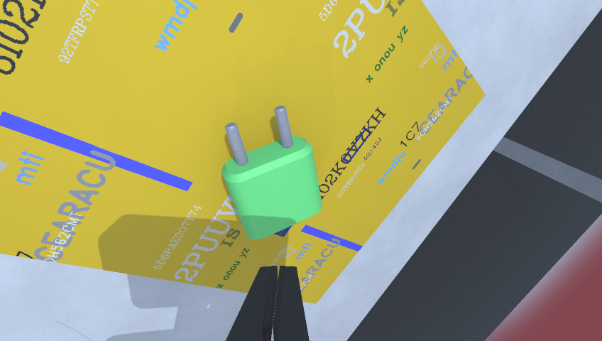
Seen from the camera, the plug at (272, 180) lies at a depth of 4.7 inches.
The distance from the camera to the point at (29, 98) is 3.5 inches.
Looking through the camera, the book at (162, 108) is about 4.2 inches away.
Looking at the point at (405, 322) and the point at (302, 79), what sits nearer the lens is the point at (302, 79).
